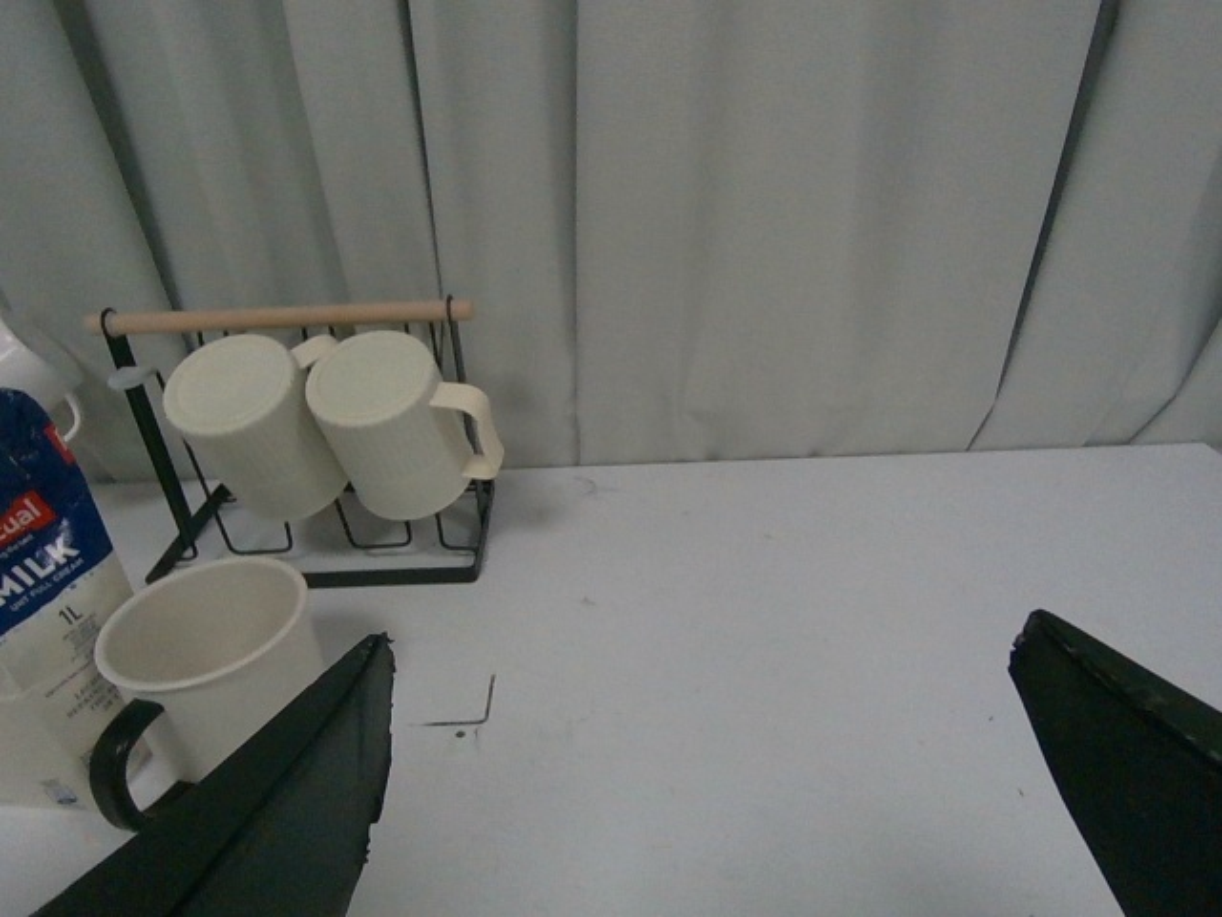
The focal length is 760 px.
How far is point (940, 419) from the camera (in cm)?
62.7
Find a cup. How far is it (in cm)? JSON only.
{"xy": [388, 415], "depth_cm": 41.6}
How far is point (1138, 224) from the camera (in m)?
0.524
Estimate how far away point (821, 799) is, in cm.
37.1
